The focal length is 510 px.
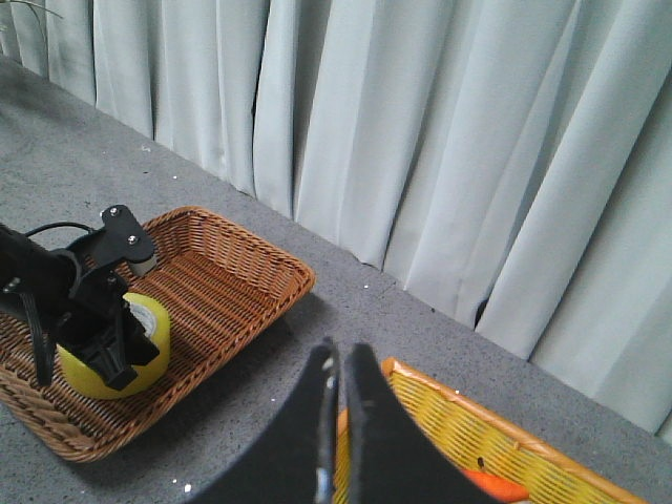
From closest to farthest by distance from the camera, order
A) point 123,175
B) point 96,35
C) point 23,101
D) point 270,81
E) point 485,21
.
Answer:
point 485,21, point 270,81, point 123,175, point 96,35, point 23,101

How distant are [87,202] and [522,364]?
2.248ft

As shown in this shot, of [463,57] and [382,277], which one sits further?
[382,277]

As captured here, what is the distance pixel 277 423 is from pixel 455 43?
0.59m

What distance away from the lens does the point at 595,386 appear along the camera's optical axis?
0.64 metres

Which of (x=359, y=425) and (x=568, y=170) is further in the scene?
(x=568, y=170)

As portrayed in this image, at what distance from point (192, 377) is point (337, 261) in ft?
1.09

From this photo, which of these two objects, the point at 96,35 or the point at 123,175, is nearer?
the point at 123,175

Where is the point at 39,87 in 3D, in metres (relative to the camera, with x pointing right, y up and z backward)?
(-0.643, 0.328, -1.109)

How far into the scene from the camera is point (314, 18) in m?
0.68

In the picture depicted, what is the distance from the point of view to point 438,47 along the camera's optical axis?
23.96 inches

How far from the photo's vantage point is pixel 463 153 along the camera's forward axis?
58.5cm

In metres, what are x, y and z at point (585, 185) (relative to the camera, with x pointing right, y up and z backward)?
(0.254, 0.058, -0.536)

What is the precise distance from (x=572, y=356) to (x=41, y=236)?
732 millimetres

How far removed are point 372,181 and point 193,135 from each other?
0.38 metres

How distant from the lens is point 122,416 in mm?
516

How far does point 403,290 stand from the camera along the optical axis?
2.480 feet

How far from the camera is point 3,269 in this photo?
35.2 cm

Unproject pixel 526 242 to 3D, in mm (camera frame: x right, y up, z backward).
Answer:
(215, -1, -594)

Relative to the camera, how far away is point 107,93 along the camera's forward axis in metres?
1.03

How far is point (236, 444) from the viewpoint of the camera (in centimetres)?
52.5

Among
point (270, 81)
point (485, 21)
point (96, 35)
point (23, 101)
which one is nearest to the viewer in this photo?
point (485, 21)
